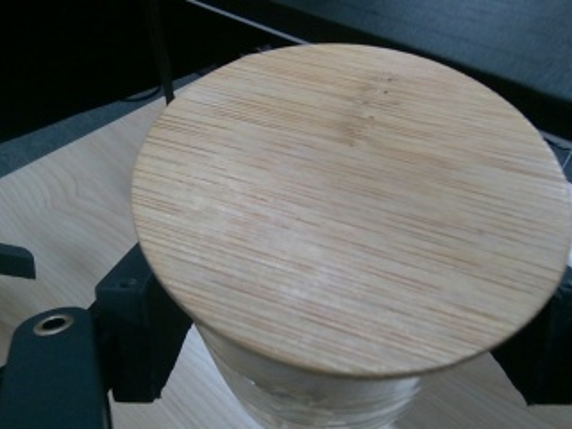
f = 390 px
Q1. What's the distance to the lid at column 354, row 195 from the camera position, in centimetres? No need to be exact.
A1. Roughly 6 centimetres.

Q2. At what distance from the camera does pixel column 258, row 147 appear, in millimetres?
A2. 72 millimetres or so.

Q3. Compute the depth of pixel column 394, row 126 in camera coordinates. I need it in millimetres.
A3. It's about 74 millimetres away.

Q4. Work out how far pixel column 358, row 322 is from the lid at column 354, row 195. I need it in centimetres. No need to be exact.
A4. Around 2 centimetres, point to point.

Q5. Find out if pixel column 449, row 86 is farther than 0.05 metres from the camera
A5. yes

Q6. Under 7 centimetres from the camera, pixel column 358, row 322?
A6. yes

